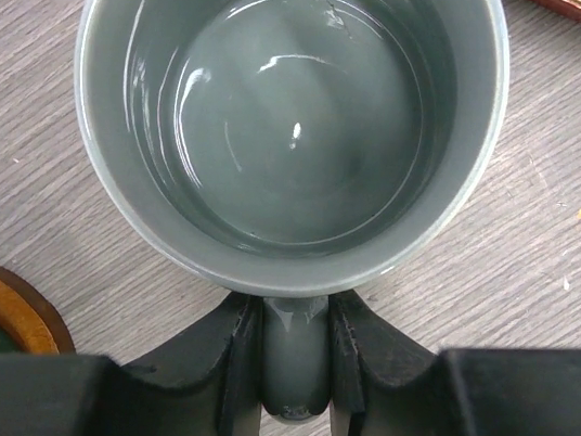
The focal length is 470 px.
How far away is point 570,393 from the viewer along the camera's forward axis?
0.03 metres

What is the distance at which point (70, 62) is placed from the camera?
0.20 metres

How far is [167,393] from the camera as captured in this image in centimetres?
4.7

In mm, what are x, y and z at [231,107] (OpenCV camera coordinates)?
(-16, -30, 130)

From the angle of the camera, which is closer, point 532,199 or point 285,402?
point 285,402

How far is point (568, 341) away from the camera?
0.620ft

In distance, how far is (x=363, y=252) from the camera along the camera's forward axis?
10.2 cm

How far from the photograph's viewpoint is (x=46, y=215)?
0.20 metres

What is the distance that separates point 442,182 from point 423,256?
9.5cm

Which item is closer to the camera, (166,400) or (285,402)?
(166,400)

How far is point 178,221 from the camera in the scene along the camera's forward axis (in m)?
0.11

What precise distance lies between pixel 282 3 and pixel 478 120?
0.207 feet

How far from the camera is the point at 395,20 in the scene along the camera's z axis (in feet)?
0.40

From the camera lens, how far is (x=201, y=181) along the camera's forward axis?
0.13 m

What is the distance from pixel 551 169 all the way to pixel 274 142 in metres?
0.12

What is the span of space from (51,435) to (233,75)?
0.11 metres

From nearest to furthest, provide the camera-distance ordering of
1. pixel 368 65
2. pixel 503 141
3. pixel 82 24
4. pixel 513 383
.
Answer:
1. pixel 513 383
2. pixel 82 24
3. pixel 368 65
4. pixel 503 141

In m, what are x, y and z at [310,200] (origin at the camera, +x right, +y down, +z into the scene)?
(0.006, -0.005, 0.131)

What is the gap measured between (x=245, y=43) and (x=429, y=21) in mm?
49

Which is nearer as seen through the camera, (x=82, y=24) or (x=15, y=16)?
(x=82, y=24)

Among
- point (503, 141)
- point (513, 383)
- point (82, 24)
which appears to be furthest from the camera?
point (503, 141)

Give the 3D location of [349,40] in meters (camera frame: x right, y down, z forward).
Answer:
(0.016, -0.048, 0.128)
